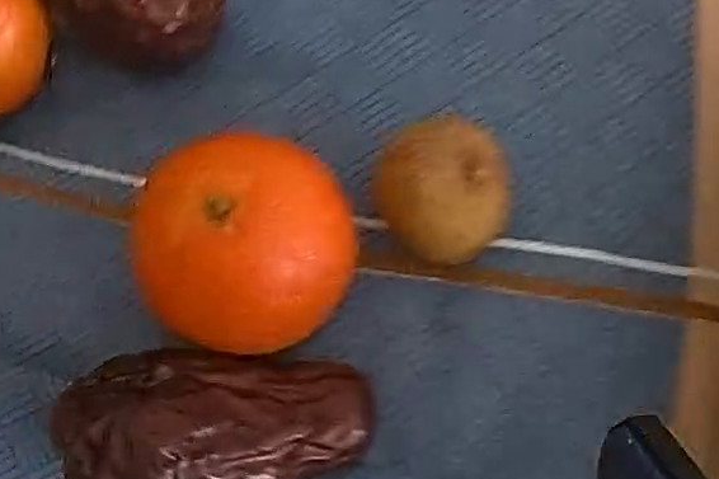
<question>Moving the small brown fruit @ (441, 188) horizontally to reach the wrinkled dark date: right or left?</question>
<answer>left</answer>
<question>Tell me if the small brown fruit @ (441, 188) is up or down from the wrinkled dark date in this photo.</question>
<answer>up</answer>
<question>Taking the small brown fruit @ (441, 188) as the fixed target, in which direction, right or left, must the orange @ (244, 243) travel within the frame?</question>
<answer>right</answer>
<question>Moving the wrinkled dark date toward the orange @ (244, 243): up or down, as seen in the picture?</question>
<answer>up</answer>
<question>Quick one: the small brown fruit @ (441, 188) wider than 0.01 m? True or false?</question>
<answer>True.</answer>
